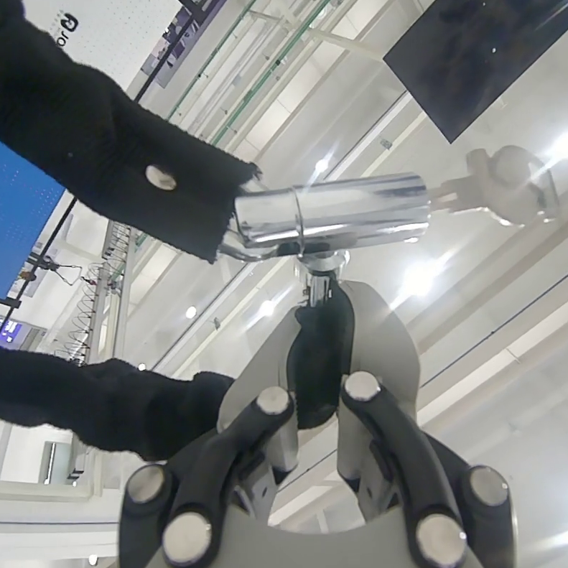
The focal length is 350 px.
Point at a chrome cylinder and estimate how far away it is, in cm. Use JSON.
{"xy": [332, 215], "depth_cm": 10.2}
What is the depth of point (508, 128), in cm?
363.8
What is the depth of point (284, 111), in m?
5.130
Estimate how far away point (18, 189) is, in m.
2.488
